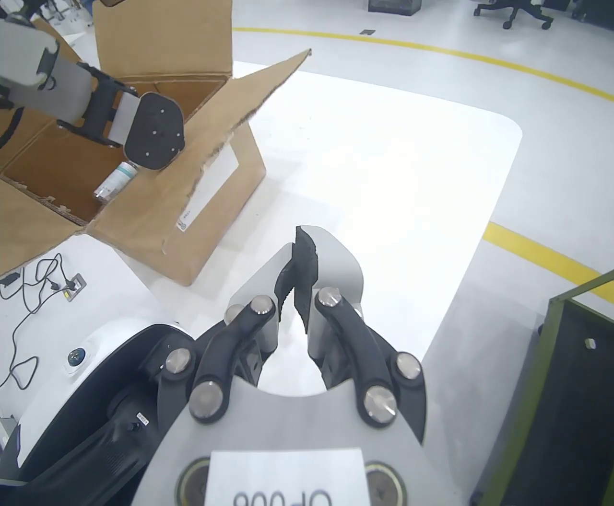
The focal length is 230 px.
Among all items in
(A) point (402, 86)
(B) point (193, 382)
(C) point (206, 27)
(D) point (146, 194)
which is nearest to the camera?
(B) point (193, 382)

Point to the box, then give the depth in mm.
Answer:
(225, 190), 338 mm

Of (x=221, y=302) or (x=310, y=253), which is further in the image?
(x=221, y=302)

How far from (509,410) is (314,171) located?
0.94 metres

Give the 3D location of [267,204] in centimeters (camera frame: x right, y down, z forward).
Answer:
(-5.0, -6.7, 38.2)

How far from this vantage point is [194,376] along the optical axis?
66 millimetres

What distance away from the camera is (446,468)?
1.994 feet

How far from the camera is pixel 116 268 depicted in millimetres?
1078

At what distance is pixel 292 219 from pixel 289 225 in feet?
0.04

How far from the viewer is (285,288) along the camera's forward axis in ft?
0.34

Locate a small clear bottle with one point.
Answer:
[114,178]

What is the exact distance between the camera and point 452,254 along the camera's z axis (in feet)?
0.94

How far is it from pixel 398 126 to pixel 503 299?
808 millimetres

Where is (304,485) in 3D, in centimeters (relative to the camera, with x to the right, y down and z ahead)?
(0.2, 5.0, 4.4)

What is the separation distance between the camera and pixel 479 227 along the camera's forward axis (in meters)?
0.29

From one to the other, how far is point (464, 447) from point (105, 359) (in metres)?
1.05

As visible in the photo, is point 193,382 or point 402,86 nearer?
point 193,382

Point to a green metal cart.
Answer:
[574, 383]

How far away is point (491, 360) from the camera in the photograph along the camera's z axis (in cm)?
71.5

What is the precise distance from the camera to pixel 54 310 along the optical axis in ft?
3.36
